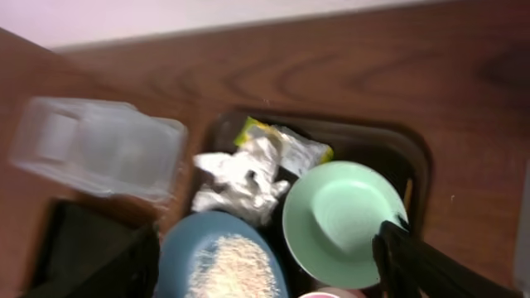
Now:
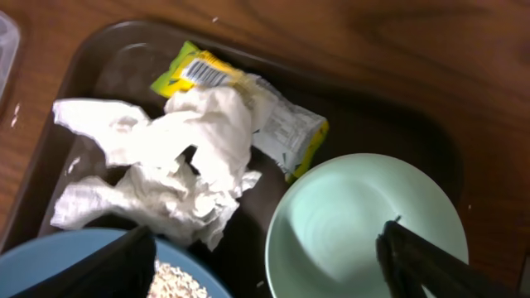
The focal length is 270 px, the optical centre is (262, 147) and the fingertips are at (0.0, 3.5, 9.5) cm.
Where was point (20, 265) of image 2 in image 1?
[181, 230]
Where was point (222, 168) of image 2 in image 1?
[263, 179]
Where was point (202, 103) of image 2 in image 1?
[251, 147]
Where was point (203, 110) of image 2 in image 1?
[251, 150]
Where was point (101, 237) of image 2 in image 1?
[212, 215]
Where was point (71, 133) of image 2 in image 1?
[202, 171]
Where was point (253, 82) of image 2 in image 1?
[280, 131]
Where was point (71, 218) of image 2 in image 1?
[200, 207]
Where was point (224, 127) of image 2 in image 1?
[261, 157]
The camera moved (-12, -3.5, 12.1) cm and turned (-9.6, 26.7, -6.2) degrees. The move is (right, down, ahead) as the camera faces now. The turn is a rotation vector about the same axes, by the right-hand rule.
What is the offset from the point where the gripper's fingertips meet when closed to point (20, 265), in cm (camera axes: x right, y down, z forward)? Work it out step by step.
In image 1: (181, 230)
Lens distortion: small
With the camera's turn undone = (181, 230) rotated by (9.6, -26.7, 6.2) degrees = (5, 180)
Disparity in y = 180 - 265 = -85 px
Pixels from centre = 180 - 147 = 33 px
Depth = (focal length * move down - pixels from centre * move ahead) / disparity = (270 * (-3.5) - 33 * 12.1) / (-85) = (-945 - 399.3) / (-85) = -1344.3 / (-85) = 15.8 cm
Right of the camera ~ -14.4 cm
Down from the camera ~ 7.0 cm
From the fingertips = (right, down, depth) - fingertips = (-14.4, 7.0, 15.8) - (0.0, 3.5, 9.5) = (-14.4, 3.5, 6.3) cm
If I closed now, would that point be between the fingertips? no
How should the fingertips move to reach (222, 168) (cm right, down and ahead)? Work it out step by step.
In image 1: (263, 179)
Lens distortion: small
With the camera's turn undone = (263, 179) rotated by (9.6, -26.7, 6.2) degrees = (126, 126)
Disparity in x = 126 - 222 = -96 px
Pixels from centre = 126 - 262 = -136 px
Depth = (focal length * move right - pixels from centre * move ahead) / disparity = (270 * (-12) - (-136) * 12.1) / (-96) = (-3240 - (-1645.6)) / (-96) = -1594.4 / (-96) = 16.6 cm
Right of the camera = (x - centre x) * depth / focal length = (222 - 262) * 16.6 / 270 = -2.5 cm
Down from the camera = (y - centre y) * depth / focal length = (168 - 147) * 16.6 / 270 = 1.3 cm
From the fingertips = (right, down, depth) - fingertips = (-2.5, 1.3, 16.6) - (0.0, 3.5, 9.5) = (-2.5, -2.2, 7.1) cm
If I closed now, would that point be between the fingertips? no
